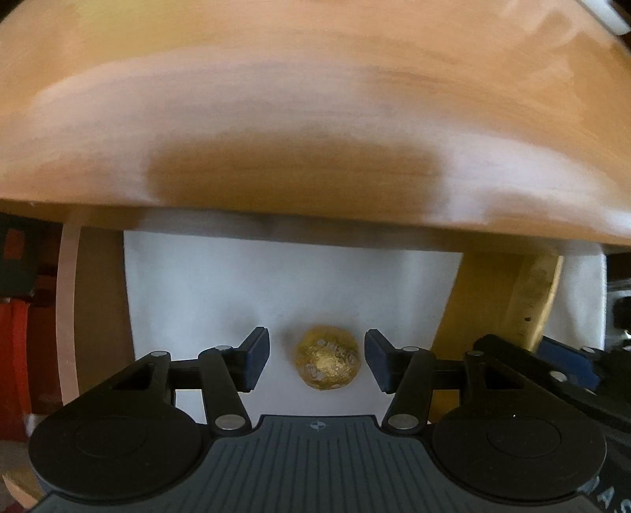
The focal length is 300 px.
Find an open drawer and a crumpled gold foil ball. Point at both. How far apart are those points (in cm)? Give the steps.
Open drawer: pixel (196, 296), depth ≈ 16.1 cm
Crumpled gold foil ball: pixel (328, 357), depth ≈ 15.2 cm
Offset in the image plane ≈ 8.2 cm
Depth offset = 16.1 - 15.2 = 0.9 cm
Total distance = √(offset in the image plane² + depth offset²) = √(8.2² + 0.9²) = 8.2 cm
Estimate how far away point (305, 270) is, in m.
0.174
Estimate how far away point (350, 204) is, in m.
0.039
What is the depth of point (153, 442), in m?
0.048
